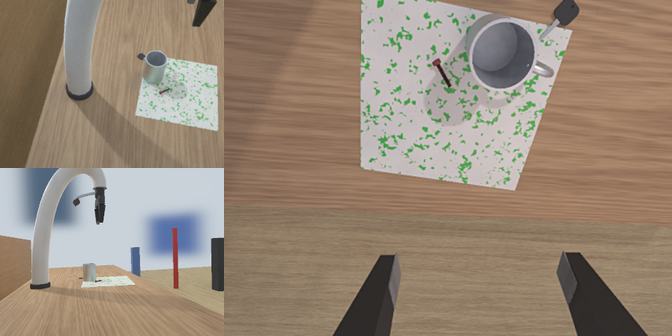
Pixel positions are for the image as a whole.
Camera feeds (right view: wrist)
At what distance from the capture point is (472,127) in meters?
0.423

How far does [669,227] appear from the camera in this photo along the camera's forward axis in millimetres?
1325

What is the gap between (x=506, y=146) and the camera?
43.9cm

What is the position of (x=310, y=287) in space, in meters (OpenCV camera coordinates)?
(-0.760, 0.664, 1.570)

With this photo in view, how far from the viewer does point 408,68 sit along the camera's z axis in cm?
38.1

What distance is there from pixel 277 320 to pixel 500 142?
196.7 centimetres

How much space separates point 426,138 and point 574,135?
0.756ft

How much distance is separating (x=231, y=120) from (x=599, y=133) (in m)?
0.551

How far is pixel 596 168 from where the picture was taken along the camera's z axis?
0.459m

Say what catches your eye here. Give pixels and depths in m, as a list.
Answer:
- mug (503, 53): 0.366 m
- key (564, 15): 0.343 m
- bolt (441, 71): 0.375 m

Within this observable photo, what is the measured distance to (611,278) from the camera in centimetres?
152.6

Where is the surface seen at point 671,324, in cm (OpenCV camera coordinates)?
(145.6, 101.4, 175.8)

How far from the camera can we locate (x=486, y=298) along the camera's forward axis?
1617 mm

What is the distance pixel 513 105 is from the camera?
0.405 meters
